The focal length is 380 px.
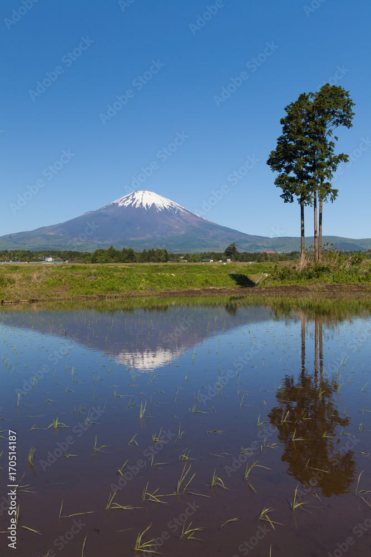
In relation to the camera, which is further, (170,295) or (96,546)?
(170,295)

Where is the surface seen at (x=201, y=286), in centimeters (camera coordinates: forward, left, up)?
(4081, -175, -82)

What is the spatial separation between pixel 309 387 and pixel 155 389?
157 inches

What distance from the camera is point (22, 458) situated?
6.48 metres

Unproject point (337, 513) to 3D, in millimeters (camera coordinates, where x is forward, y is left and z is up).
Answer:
(4922, -1997, -3080)

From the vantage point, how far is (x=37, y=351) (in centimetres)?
1420

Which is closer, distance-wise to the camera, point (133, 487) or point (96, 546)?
point (96, 546)

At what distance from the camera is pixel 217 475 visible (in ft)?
19.1

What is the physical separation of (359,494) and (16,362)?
10.9 meters

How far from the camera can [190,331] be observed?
17.7m

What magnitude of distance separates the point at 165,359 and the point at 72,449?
6128 mm

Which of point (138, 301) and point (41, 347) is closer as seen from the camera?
point (41, 347)

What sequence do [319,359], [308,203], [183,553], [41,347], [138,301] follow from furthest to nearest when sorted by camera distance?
1. [308,203]
2. [138,301]
3. [41,347]
4. [319,359]
5. [183,553]

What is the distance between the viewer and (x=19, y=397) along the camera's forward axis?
30.8ft

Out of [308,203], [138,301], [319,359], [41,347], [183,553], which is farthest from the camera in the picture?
[308,203]

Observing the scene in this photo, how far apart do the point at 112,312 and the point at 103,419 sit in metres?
16.8

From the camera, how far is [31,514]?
16.5ft

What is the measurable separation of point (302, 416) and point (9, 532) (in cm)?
572

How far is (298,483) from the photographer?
220 inches

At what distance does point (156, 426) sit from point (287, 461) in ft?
8.77

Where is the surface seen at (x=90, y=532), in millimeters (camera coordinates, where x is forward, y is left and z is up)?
(4730, 1191, -3191)

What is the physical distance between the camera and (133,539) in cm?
460

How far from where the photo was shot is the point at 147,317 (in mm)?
22234
